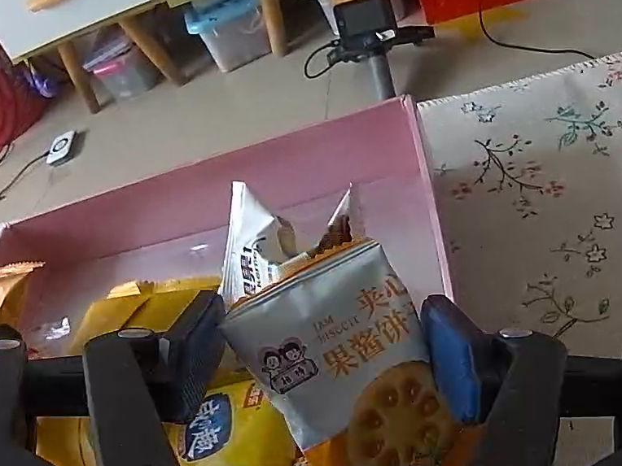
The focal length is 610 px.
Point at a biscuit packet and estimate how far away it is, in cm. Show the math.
Position in the image: (330, 341)
Opposite edges: (282, 414), (423, 334)
Size in the image = √((423 - 282)² + (414 - 334)²) = 162 px
Physical size ≈ 3.5 cm
Depth = focal length · physical size / size in the image = 610 · 3.5 / 162 = 13.2 cm
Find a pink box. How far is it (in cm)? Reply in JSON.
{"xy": [163, 224], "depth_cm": 31.8}
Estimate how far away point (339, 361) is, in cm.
12.2
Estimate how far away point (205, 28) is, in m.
1.09
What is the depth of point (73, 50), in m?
1.16
